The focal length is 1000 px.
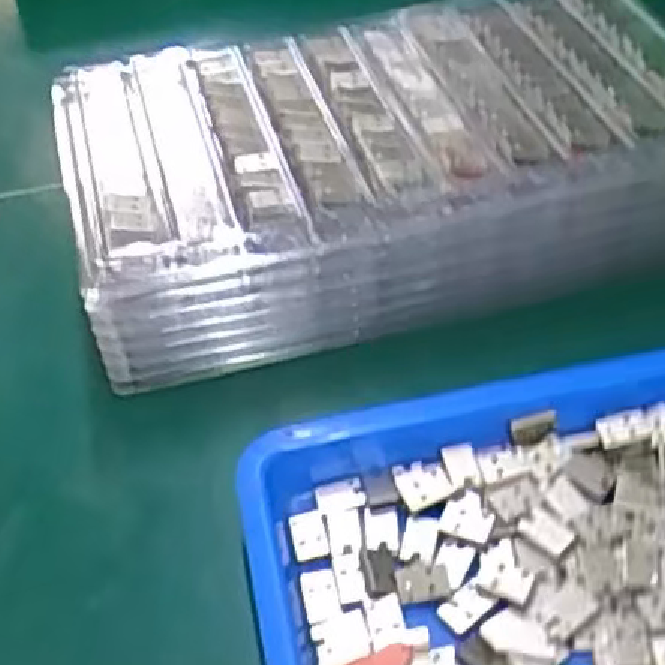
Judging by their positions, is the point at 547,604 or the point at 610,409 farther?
the point at 610,409

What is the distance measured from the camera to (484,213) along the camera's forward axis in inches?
16.26

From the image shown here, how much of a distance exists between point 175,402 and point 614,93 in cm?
23.5

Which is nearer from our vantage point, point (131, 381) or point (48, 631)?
point (48, 631)

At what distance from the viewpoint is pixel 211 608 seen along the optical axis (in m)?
0.353

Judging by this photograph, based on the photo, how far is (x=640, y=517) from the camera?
0.352m

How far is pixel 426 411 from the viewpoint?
14.85 inches

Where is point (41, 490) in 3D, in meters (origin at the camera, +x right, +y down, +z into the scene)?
(-0.115, 0.062, 0.394)

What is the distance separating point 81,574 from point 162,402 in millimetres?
87

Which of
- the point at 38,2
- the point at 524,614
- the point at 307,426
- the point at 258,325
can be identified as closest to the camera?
the point at 524,614

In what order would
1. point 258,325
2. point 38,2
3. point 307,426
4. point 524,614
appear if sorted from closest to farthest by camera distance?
1. point 524,614
2. point 307,426
3. point 258,325
4. point 38,2

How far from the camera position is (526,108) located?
17.42 inches

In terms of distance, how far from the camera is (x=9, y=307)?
484 millimetres

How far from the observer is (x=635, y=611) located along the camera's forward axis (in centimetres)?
32.8

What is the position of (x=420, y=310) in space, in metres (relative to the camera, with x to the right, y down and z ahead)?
(0.038, -0.009, 0.432)

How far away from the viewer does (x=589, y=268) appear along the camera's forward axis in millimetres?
440

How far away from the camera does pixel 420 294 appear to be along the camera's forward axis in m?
0.423

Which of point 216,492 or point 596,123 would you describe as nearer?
point 216,492

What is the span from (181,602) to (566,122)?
0.254m

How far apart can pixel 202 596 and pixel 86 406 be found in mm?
112

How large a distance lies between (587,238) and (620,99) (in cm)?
6.4

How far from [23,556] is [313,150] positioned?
0.673ft

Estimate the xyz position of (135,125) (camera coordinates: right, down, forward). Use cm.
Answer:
(-9.5, -10.0, 47.6)
